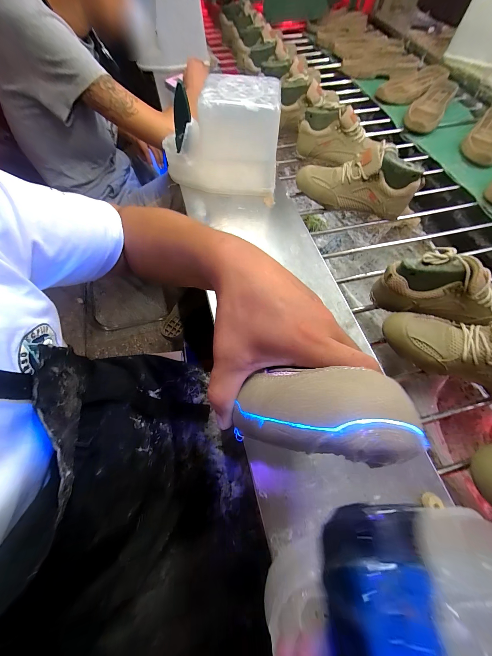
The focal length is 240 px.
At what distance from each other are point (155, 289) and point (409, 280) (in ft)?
3.805

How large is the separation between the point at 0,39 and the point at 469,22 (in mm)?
1399

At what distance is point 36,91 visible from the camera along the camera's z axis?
52.7 cm

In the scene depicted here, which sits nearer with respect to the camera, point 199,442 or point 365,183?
point 199,442

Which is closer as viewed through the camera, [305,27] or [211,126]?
[211,126]

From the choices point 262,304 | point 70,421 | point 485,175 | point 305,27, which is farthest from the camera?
point 305,27

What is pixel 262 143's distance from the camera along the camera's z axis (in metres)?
0.471

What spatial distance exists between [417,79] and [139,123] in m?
0.979

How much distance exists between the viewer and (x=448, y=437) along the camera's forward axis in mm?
542

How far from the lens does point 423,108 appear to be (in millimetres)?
761

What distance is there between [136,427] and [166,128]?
0.679m

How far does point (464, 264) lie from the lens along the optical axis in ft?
1.189

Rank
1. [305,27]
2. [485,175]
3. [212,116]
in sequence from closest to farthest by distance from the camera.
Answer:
[212,116]
[485,175]
[305,27]

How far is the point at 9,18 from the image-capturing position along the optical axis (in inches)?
18.83

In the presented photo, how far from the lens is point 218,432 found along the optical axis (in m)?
0.440

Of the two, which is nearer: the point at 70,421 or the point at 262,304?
the point at 262,304

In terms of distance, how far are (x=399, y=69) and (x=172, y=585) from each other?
155.5 centimetres

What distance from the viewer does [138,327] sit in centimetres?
119.3

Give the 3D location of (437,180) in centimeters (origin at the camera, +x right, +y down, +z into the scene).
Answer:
(53.7, -41.4, 66.6)

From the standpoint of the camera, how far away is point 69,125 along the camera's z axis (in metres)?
0.571

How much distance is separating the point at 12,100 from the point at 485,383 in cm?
111.7

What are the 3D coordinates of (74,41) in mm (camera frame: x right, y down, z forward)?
(-344, -572, 475)

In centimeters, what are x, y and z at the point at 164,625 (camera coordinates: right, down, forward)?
(-11.4, 41.6, 33.2)
